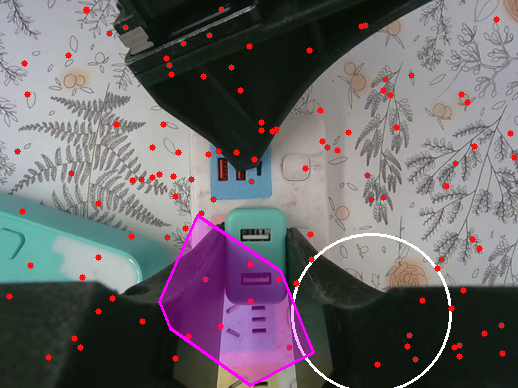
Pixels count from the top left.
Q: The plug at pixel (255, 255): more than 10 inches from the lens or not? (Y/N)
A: N
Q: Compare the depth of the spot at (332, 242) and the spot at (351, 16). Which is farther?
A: The spot at (332, 242)
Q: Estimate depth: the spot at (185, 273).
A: 3.5 inches
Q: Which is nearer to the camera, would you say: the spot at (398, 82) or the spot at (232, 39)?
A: The spot at (232, 39)
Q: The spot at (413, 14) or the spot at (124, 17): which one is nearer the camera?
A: The spot at (124, 17)
